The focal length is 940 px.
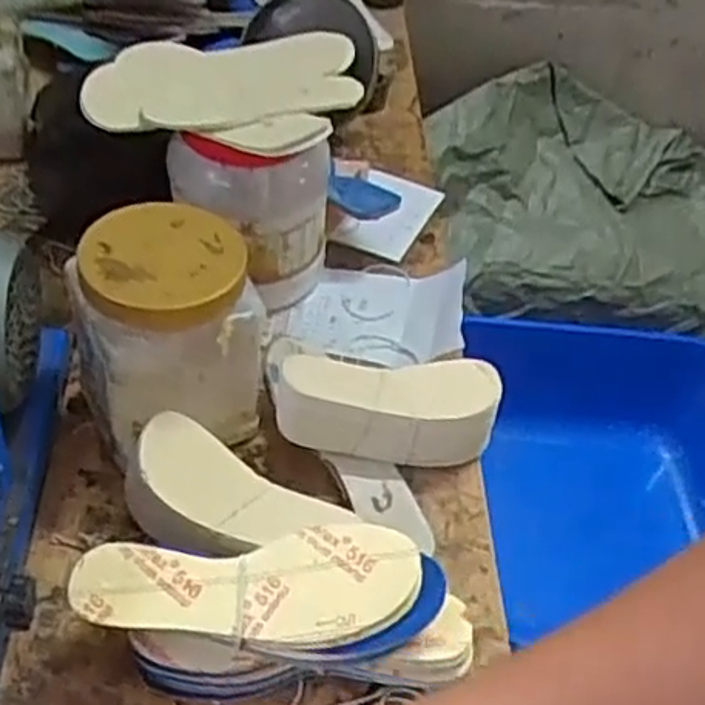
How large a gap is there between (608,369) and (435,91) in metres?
0.551

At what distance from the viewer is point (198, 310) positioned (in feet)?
2.111

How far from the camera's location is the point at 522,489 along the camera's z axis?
153.1cm

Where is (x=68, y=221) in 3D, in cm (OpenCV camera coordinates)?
(-28.8, -13.3, 94.8)

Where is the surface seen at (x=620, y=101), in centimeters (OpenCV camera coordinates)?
(46.3, -43.4, 167.4)

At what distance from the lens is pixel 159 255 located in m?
0.667

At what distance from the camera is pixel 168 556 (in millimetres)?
595

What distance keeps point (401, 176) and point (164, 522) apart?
548 mm

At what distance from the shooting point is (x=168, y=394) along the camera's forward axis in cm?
69.4

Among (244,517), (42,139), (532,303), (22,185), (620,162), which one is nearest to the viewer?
(244,517)

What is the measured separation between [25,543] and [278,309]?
32.5 centimetres

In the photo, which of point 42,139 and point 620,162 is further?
point 620,162

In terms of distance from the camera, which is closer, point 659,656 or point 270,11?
point 659,656

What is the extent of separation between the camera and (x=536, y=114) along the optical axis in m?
1.530

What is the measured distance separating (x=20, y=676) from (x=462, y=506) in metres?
0.352

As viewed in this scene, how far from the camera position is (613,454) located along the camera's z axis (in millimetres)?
1583

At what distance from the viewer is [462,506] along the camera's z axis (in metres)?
0.751

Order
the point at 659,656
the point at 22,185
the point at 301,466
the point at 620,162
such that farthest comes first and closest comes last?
the point at 620,162 → the point at 22,185 → the point at 301,466 → the point at 659,656

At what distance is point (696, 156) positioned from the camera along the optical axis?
64.62 inches

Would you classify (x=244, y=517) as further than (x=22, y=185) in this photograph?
No

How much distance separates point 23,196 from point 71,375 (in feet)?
0.877

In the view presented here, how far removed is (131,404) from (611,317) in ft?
3.307

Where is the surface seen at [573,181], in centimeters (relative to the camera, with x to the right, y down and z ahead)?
(35.6, -27.6, 155.6)
